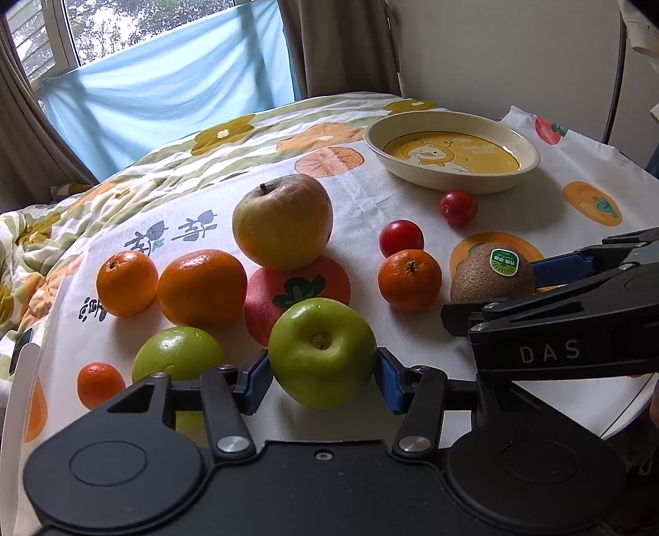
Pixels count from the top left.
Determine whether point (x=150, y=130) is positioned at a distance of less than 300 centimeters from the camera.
yep
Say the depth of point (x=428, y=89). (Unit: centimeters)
about 112.8 centimeters
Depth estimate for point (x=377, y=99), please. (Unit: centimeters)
about 110.5 centimeters
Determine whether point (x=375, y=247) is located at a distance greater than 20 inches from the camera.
nope
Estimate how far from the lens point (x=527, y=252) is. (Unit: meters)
about 0.205 meters
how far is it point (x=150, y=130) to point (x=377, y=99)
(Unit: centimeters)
about 111.9 centimeters
